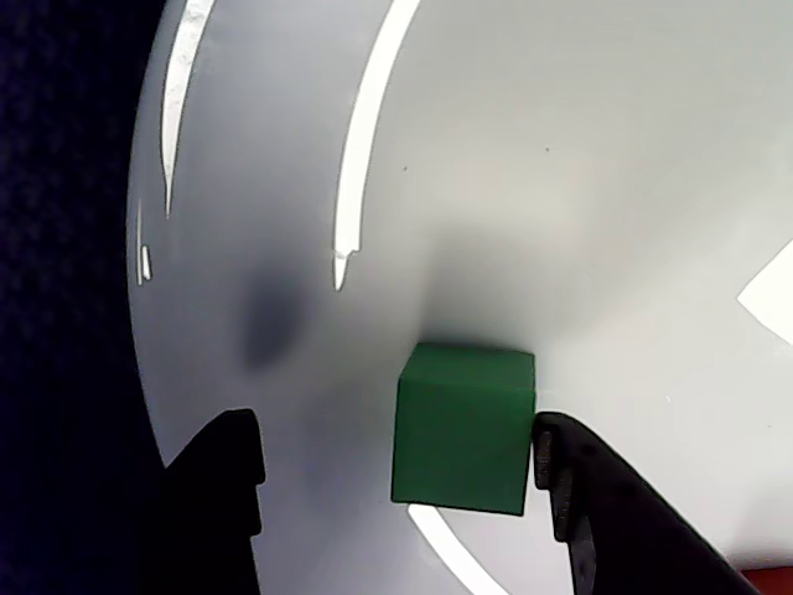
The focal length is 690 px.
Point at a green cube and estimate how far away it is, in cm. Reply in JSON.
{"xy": [464, 397], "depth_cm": 9.6}
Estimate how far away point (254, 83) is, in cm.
10.5
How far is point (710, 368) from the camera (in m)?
0.112
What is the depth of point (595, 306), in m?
0.111
